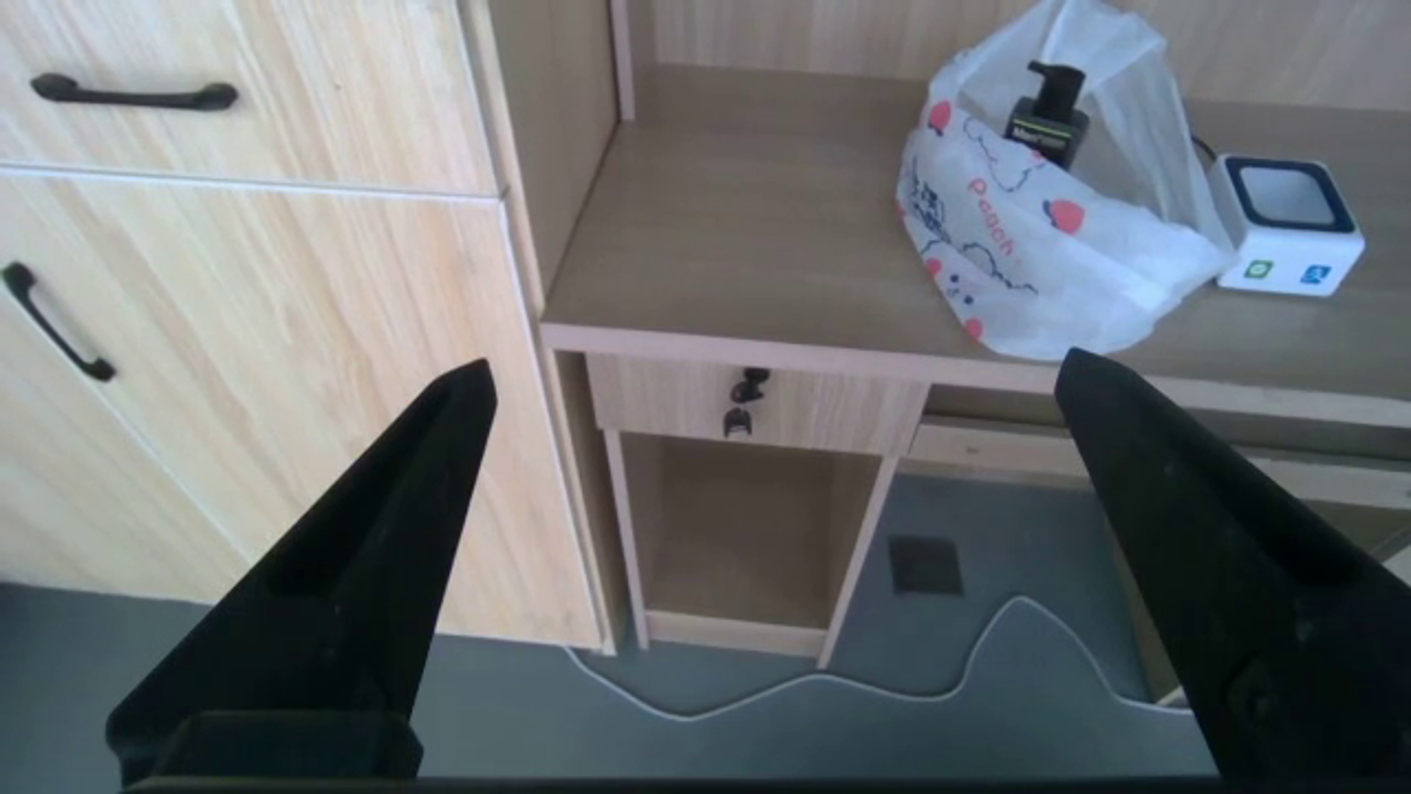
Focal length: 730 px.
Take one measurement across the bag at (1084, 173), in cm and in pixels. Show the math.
Actual span ≈ 22.6 cm
Edge pixels: (909, 232), (1189, 139)
Span in pixels = √((1189 − 909)² + (232 − 139)²) = 295 px
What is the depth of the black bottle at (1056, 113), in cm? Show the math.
Actual span ≈ 5.7 cm
Edge pixels: (1020, 100), (1088, 125)
Span in pixels = √((1088 − 1020)² + (125 − 100)²) = 72 px
Depth = focal length × actual span / span in pixels = 730 × 5.7 / 72 = 57.8 cm
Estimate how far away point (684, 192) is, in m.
0.646
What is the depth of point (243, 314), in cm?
55.8
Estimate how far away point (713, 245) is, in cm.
60.2
